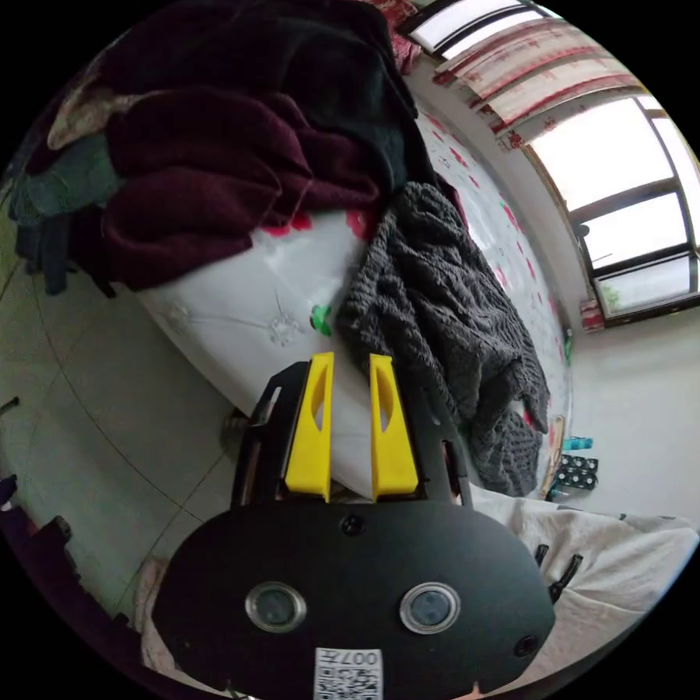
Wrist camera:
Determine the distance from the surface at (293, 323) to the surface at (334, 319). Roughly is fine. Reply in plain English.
Measured point to point, the surface at (293, 323) and the surface at (334, 319) are 5 centimetres apart.
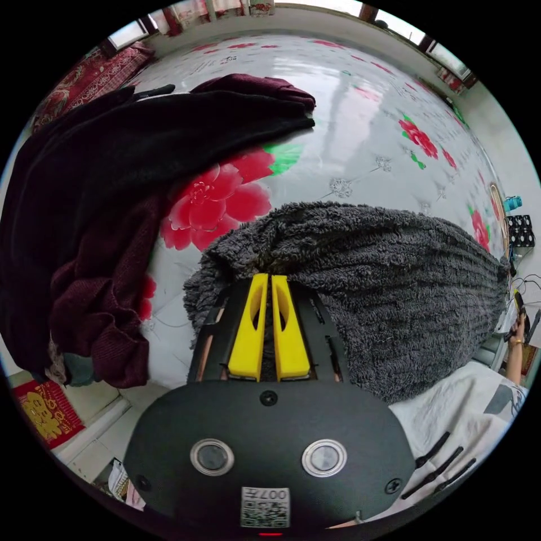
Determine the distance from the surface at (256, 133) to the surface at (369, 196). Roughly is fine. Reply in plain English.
Measured point to point, the surface at (256, 133) and the surface at (369, 196) are 21 centimetres apart.
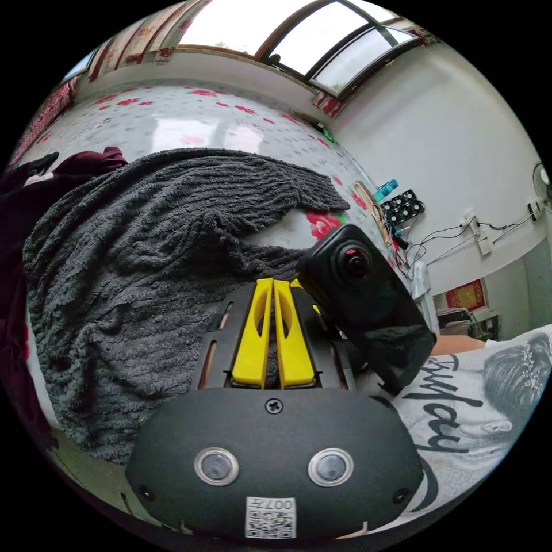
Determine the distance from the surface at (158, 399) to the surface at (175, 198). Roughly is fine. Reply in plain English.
Measured point to point, the surface at (158, 399) and the surface at (175, 198) are 38 centimetres apart.
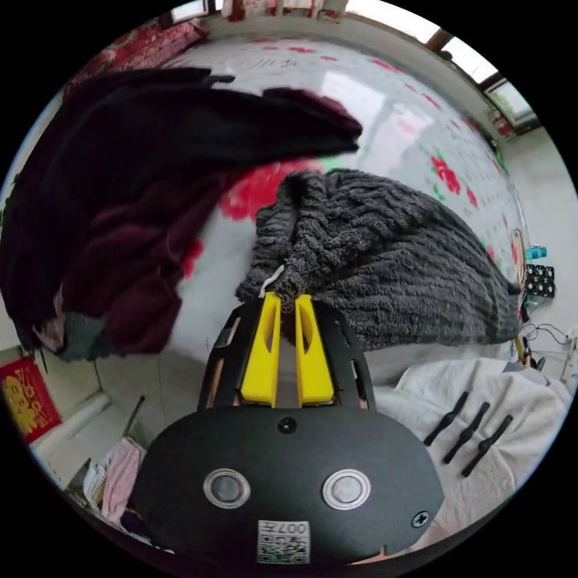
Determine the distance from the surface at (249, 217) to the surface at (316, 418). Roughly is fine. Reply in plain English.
Measured point to point, the surface at (249, 217) and the surface at (316, 418) are 32 centimetres apart.
